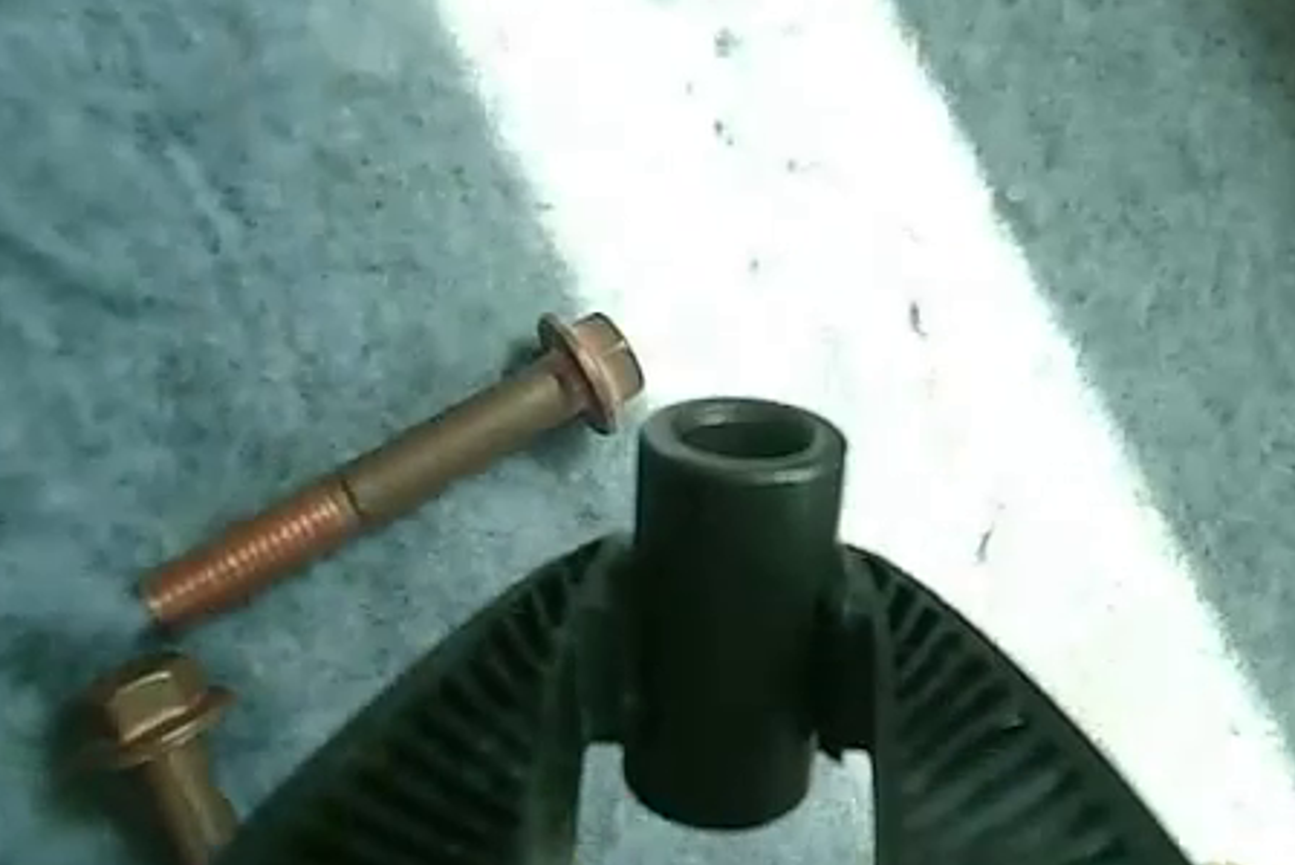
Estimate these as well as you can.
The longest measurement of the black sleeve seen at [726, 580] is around 4.0 cm.
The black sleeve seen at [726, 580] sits 11.2 cm from the camera.
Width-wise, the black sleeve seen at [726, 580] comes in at 1.8 cm.
